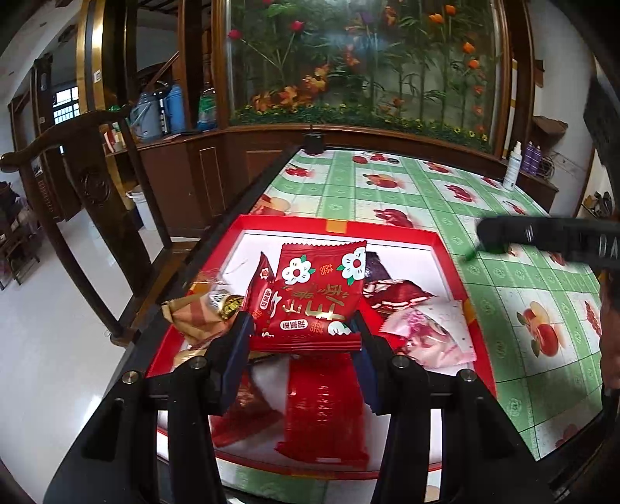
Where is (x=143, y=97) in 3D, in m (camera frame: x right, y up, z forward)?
(-1.020, 1.036, 1.075)

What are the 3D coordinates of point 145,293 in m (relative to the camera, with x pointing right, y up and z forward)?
(-0.424, -0.108, 0.559)

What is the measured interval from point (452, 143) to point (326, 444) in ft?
5.22

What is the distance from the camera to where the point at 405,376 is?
2.66 inches

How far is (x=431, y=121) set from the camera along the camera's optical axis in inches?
44.52

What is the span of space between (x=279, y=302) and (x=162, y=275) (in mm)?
642

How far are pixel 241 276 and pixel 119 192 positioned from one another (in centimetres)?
201.5

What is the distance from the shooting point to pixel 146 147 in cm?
123.4

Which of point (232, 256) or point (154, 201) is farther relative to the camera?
point (154, 201)

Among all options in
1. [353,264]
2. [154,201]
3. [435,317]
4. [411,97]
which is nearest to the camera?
[353,264]

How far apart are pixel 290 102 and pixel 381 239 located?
1249 millimetres

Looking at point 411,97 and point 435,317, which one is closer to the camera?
point 435,317

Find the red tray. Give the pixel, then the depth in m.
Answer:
(337, 224), 0.291 m

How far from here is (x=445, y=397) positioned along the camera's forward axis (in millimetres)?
61

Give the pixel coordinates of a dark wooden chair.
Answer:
(89, 186)

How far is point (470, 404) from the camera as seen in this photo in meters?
0.05

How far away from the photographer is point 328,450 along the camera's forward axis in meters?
0.11

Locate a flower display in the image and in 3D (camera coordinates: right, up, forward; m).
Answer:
(360,65), at (0.349, 1.061, 1.002)

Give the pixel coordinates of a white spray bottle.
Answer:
[511,166]

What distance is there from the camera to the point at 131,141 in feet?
1.68

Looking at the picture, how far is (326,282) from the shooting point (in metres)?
0.12
